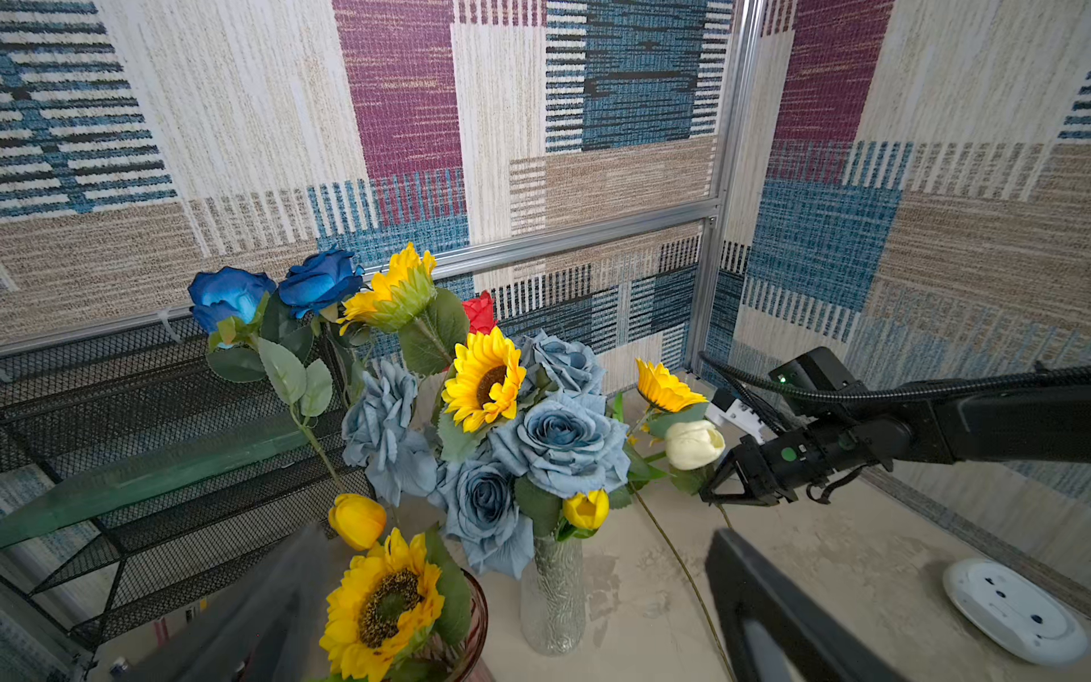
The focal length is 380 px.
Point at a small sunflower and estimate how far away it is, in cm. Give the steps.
Location: (494, 396)
Opposite edges: (472, 431), (498, 328)
Size in the image = √((498 - 472)² + (431 - 328)²) = 106 px
Physical size ≈ 7.1 cm
Depth = focal length · physical size / size in the image = 380 · 7.1 / 106 = 25.5 cm
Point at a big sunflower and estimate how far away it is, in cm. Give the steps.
Location: (384, 609)
Opposite edges: (347, 570), (416, 648)
Size in the image = √((416 - 347)² + (648 - 570)²) = 104 px
Physical size ≈ 7.6 cm
Depth = focal length · physical size / size in the image = 380 · 7.6 / 104 = 27.8 cm
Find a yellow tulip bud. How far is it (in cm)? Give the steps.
Location: (358, 515)
Opposite edges: (331, 508), (381, 533)
Size in the image = √((381 - 331)² + (533 - 508)²) = 56 px
Physical size ≈ 4.2 cm
Depth = focal length · physical size / size in the image = 380 · 4.2 / 56 = 28.5 cm
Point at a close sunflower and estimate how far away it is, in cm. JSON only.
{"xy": [403, 290], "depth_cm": 28.4}
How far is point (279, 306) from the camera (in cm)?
32.8
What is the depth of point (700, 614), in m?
0.494
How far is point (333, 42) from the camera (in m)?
0.429
